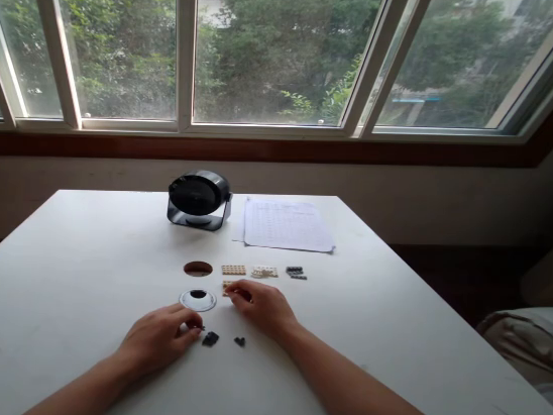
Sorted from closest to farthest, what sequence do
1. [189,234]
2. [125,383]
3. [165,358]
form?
[125,383] < [165,358] < [189,234]

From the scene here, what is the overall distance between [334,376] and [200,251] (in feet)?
1.313

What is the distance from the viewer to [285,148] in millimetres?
1531

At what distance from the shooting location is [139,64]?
20.487ft

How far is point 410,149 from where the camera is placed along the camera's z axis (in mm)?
1724

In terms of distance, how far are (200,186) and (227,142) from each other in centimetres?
79.9

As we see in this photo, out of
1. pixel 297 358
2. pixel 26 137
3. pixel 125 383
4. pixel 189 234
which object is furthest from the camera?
pixel 26 137

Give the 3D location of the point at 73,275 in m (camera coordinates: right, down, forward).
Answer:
(-0.399, 0.180, 0.541)

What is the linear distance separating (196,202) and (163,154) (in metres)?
0.867

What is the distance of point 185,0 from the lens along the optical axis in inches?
40.29

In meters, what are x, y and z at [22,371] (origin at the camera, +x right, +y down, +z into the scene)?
(-0.346, 0.304, 0.351)

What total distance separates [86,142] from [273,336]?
1339mm

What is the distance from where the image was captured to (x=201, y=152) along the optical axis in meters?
1.462

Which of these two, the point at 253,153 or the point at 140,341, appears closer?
the point at 140,341

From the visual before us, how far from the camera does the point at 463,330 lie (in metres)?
0.607

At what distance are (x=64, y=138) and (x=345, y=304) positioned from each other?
1387 mm

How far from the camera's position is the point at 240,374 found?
421mm

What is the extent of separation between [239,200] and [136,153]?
2.537 feet

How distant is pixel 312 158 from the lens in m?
1.677

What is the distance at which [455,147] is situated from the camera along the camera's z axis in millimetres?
1773

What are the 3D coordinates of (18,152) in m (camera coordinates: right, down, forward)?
(-1.216, -0.358, 1.260)

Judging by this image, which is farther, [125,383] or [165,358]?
[165,358]
